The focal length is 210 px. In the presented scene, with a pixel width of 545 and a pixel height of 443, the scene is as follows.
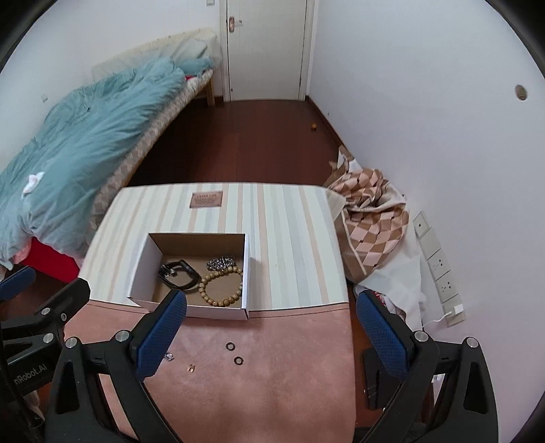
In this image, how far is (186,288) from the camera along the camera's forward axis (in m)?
0.32

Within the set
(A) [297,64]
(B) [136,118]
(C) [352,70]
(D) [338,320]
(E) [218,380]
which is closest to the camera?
(E) [218,380]

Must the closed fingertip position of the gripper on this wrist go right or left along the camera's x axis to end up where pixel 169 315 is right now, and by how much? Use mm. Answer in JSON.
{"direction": "left", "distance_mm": 48}

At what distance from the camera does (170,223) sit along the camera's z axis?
0.42 meters

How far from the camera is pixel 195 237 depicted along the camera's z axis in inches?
12.83

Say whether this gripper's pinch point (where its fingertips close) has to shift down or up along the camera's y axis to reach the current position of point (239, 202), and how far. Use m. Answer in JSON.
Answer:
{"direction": "up", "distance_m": 0.101}

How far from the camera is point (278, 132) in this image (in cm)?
156.0

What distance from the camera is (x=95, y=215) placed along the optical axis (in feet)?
1.49

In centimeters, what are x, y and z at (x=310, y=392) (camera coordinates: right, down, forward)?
(5.8, 23.8, 24.1)

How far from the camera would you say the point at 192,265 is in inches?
14.14

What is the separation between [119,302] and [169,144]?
5.000ft

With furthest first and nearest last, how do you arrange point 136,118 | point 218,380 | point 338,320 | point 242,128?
point 242,128, point 136,118, point 338,320, point 218,380

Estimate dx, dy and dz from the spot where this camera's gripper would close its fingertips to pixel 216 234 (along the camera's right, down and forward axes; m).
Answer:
(-0.086, -0.032, 0.192)

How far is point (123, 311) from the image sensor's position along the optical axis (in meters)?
0.29

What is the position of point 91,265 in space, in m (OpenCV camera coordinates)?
(-0.405, 0.076, 0.340)

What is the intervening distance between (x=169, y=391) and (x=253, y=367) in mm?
144

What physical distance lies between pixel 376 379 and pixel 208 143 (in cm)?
172.1

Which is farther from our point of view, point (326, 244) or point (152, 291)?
point (326, 244)

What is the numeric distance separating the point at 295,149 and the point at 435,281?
1.21 m

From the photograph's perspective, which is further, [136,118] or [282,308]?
[136,118]

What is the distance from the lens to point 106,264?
0.35 metres

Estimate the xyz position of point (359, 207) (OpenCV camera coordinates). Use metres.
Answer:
(0.348, -0.097, 0.776)

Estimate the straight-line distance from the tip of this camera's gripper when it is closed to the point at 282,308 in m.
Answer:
0.21

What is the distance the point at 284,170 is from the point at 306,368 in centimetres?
114.9

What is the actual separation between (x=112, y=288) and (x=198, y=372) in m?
0.24

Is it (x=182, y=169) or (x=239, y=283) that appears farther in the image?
(x=182, y=169)

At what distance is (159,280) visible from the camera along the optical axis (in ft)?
1.10
